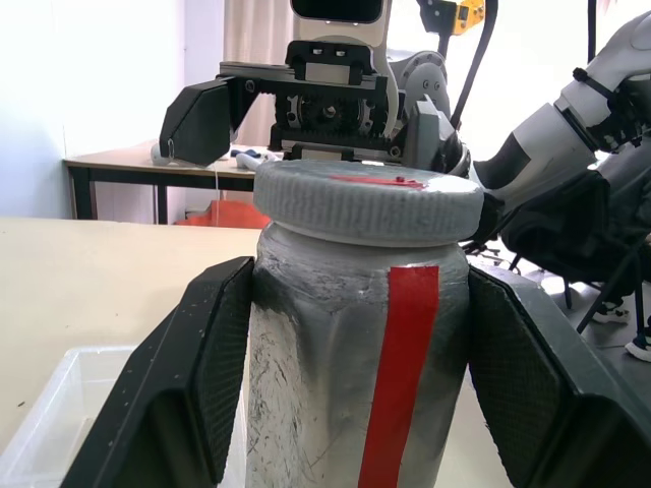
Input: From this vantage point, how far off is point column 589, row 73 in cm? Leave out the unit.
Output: 30.6
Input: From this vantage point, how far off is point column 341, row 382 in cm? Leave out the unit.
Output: 7.9
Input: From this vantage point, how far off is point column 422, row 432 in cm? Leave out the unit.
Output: 8.6
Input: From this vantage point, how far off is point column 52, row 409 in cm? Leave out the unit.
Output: 23.5
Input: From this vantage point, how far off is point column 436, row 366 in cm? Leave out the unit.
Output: 8.2
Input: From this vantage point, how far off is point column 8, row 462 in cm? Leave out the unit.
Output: 19.8
